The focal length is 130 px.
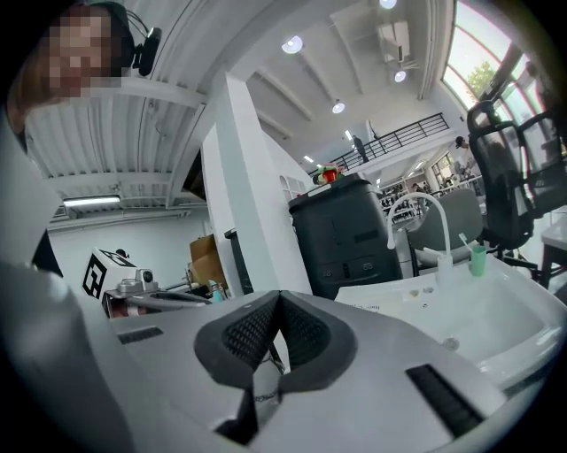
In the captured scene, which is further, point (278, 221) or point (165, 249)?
point (165, 249)

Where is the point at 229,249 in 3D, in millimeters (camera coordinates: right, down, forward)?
(-580, 278, 1421)

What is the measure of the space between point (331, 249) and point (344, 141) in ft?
21.430

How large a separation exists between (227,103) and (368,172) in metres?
5.378

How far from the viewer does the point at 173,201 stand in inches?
109.20

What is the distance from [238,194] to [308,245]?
50.3 cm

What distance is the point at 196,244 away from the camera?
1298 millimetres

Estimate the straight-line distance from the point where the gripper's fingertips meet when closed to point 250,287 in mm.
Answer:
1160

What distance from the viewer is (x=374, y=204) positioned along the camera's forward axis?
0.612 m

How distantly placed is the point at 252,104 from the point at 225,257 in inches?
58.85

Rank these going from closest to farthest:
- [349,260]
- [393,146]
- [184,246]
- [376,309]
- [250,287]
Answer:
[376,309] < [349,260] < [250,287] < [184,246] < [393,146]

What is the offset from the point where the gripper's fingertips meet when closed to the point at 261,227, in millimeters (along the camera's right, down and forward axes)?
(-84, -36, 493)

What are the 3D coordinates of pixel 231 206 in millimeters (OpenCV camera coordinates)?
(-285, -100, 729)

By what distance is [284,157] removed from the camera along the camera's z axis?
3.088 m

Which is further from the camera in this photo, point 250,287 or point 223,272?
point 223,272

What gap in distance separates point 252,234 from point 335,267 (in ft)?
1.609

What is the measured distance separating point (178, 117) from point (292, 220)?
201.8 cm

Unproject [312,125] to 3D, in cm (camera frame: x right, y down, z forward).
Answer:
(139.7, -457.6, 527.7)

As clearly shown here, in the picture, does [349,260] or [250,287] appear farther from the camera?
[250,287]

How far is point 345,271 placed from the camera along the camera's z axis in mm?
679

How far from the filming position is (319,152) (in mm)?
5842

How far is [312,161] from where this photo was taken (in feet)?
20.459

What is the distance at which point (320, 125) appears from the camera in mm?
5129

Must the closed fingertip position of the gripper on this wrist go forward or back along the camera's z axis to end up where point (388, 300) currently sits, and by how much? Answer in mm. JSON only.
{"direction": "forward", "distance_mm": 253}

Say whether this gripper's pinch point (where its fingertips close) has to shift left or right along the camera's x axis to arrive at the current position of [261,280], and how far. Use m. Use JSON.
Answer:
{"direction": "left", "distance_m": 0.094}

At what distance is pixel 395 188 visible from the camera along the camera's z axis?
429.8 cm

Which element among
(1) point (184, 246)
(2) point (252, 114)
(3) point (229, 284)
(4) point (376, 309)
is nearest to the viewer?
(4) point (376, 309)
